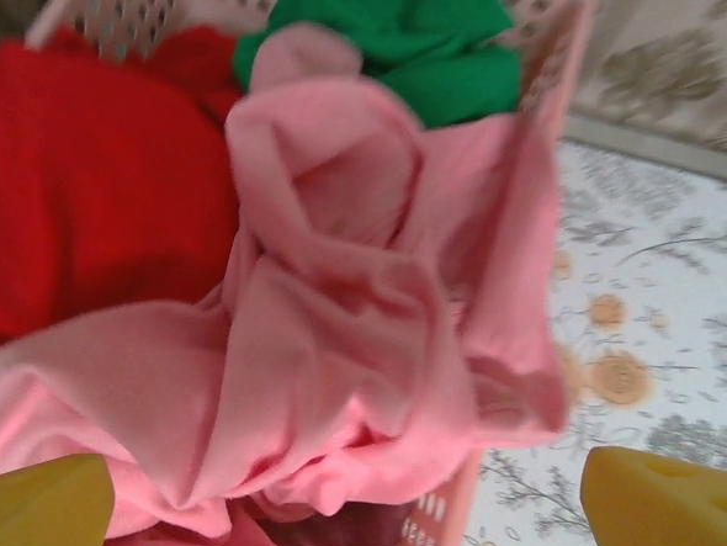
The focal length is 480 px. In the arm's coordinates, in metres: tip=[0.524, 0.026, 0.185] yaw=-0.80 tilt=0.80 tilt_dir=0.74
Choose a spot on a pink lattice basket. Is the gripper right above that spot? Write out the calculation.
Pink lattice basket: at (552, 27)
Spot straight below the gripper: (338, 470)
Gap right in the image ≈ 0.116 m
Gap up in the image ≈ 0.217 m
Image right, in the arm's axes = (cos(yaw), sin(yaw)) = (cos(-0.80), sin(-0.80)) = (0.697, -0.717)
Image up, in the arm's axes = (-sin(yaw), cos(yaw)) = (0.717, 0.697)
Move = gap right * image right + gap up * image up = 0.116 * (0.697, -0.717) + 0.217 * (0.717, 0.697) = (0.236, 0.068) m
Goal = tip + move = (0.524, 0.026) + (0.236, 0.068) = (0.760, 0.094) m
Distance to move = sqrt(0.236^2 + 0.068^2) = 0.246 m
Lined up (within 0.02 m)? 0.246 >= 0.02, so no
